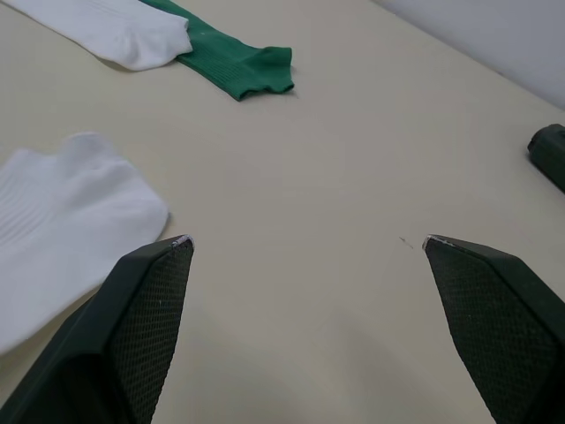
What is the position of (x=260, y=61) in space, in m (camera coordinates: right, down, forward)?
(-0.022, -0.148, 0.343)

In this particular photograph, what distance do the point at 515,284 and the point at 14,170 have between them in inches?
9.61

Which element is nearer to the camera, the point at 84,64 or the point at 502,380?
the point at 502,380

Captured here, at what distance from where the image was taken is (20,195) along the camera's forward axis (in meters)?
0.190

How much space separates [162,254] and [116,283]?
14 mm

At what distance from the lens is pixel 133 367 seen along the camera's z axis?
6.2cm

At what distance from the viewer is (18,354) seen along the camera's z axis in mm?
139

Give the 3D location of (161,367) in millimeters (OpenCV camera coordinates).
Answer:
(-27, 35, 77)

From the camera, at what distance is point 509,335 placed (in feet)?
0.215

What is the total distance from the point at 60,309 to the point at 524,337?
174mm

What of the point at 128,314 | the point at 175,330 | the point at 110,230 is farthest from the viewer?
the point at 110,230

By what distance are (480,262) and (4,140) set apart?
26.0cm

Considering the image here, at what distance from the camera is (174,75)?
311mm

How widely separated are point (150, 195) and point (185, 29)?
207 millimetres

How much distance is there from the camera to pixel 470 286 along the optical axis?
0.258ft

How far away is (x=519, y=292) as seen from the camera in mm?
64

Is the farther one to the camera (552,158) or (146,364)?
(552,158)

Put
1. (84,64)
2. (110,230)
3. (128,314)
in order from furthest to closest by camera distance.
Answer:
(84,64) → (110,230) → (128,314)

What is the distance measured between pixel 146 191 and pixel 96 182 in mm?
30

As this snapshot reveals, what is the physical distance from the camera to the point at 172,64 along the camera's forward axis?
1.052 ft

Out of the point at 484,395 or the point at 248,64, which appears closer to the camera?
the point at 484,395

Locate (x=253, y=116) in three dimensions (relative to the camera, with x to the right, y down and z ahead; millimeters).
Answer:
(-25, -82, 303)

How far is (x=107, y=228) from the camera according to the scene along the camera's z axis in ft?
0.626
